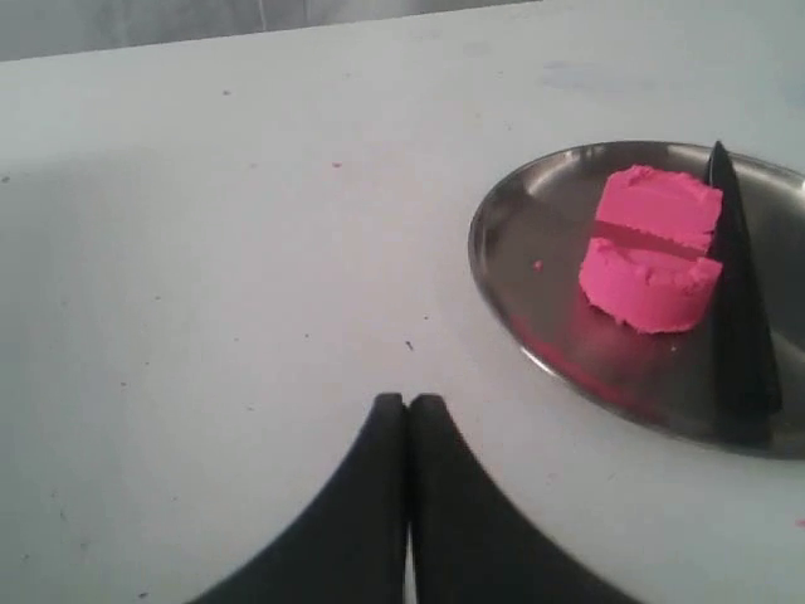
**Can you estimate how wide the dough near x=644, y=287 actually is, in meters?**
I'd put it at 0.043 meters.

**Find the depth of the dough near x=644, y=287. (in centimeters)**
It's 31.4 centimeters away.

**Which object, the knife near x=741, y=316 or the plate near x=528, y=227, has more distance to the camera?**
The plate is further away.

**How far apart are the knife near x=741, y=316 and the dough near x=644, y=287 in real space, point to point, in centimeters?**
Approximately 6.6 centimeters.

